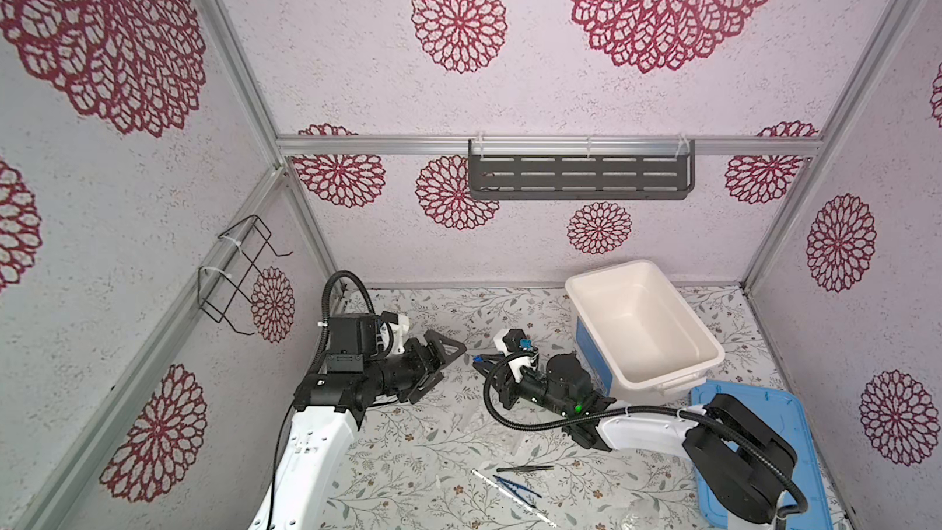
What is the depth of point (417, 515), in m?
0.845
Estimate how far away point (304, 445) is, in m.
0.482
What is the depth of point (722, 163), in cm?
100.4
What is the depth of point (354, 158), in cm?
98.7
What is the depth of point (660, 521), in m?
0.837
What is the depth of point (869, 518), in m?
0.864
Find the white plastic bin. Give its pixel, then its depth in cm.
(644, 342), 111.7 cm
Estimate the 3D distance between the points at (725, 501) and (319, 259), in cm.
109.9
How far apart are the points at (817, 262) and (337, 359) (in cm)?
104.8
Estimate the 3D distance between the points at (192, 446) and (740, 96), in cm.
122.1
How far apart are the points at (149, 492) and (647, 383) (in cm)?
83.4
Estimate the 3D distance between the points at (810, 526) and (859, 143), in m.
0.766
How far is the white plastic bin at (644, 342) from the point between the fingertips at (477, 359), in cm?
49.4
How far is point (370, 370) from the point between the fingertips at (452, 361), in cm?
17.5
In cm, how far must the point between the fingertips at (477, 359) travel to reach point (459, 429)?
22.1
